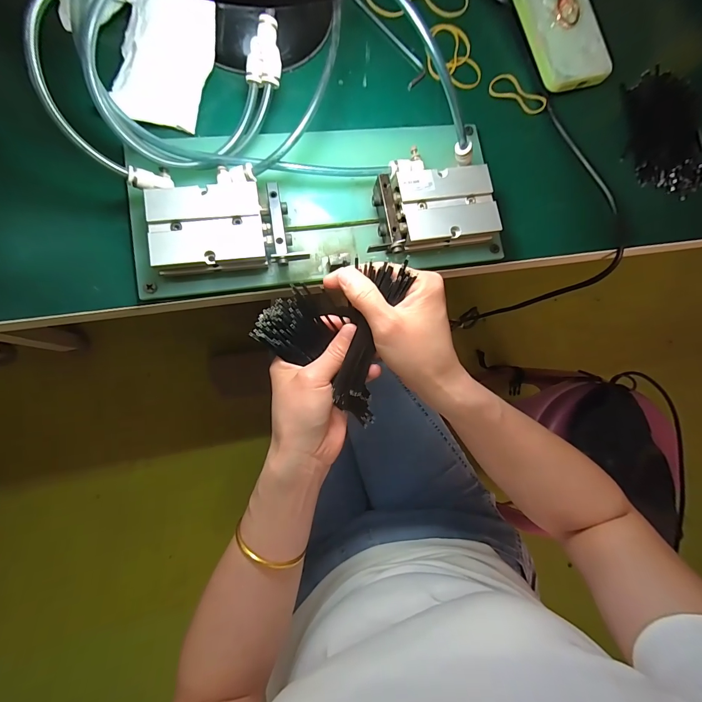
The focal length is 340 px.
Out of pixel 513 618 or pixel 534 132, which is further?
pixel 534 132

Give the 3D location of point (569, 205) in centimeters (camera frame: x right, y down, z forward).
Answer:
(19.2, -12.8, 30.1)

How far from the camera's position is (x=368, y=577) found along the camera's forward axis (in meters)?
0.334

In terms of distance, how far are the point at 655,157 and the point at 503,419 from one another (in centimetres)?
29.4

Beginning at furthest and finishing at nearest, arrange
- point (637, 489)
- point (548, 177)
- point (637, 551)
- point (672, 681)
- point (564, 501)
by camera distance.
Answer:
point (637, 489) > point (548, 177) > point (564, 501) > point (637, 551) > point (672, 681)

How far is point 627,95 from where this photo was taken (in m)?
0.334

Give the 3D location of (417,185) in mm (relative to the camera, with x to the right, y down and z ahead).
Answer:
(49, -123, 256)

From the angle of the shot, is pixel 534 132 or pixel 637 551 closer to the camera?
pixel 637 551

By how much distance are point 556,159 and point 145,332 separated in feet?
2.931

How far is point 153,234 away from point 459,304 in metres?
0.788

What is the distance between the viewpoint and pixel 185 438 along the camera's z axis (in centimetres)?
89.0

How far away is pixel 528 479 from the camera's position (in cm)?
27.8

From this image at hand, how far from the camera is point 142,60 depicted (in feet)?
0.818

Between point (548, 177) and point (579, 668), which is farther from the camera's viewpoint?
point (548, 177)

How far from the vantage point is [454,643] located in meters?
0.198

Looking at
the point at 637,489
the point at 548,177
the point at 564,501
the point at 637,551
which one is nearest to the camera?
the point at 637,551

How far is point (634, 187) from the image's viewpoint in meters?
0.315

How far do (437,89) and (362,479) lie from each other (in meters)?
0.490

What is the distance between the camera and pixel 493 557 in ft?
1.201

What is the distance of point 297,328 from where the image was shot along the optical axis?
0.256m

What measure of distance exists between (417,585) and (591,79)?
48.7 centimetres

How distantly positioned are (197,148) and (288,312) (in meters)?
0.131

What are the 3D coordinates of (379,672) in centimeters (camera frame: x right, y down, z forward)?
(1.6, 19.0, 19.7)
